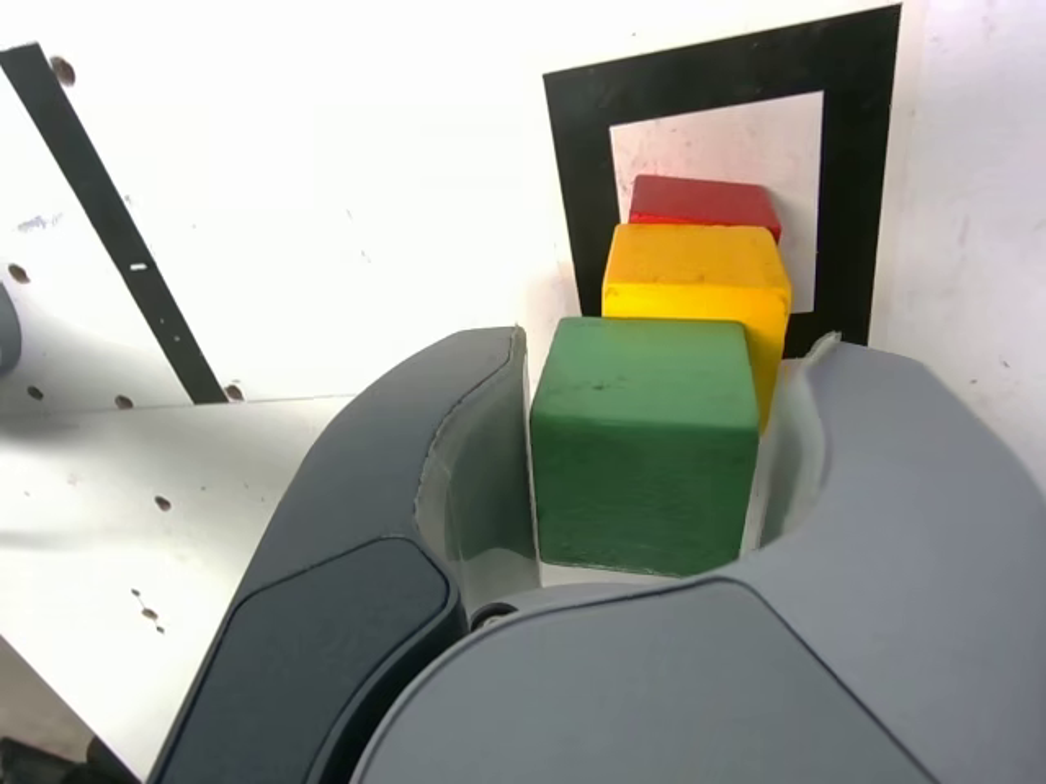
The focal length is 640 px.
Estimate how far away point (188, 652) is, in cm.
43.2
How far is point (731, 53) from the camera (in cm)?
18.2
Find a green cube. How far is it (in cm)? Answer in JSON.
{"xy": [646, 443], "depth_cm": 11.3}
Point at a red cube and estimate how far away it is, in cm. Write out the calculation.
Pixel: (705, 200)
Edges: (633, 195), (779, 216)
Apparent span = sqrt((779 - 633)^2 + (216 - 195)^2) = 148 px
Real span ≈ 4.1 cm
Depth = focal length * real span / apparent span = 640 * 4.1 / 148 = 17.7 cm
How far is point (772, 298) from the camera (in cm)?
13.4
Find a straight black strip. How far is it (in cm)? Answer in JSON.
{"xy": [115, 231], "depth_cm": 25.5}
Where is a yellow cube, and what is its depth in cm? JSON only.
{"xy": [693, 278], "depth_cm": 13.9}
